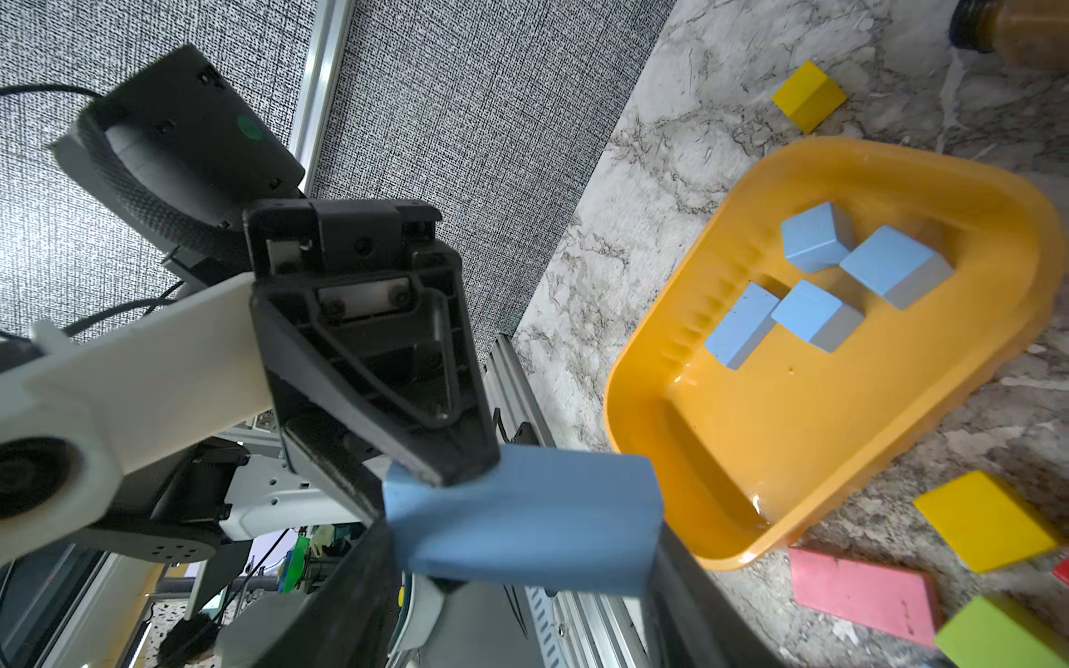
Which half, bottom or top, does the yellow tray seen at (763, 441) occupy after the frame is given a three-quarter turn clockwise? Top
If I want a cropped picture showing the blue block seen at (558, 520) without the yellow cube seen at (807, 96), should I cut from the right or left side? Right
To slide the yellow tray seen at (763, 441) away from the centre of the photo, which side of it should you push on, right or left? Left
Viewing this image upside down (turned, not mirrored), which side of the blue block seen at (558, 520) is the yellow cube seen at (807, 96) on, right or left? Left
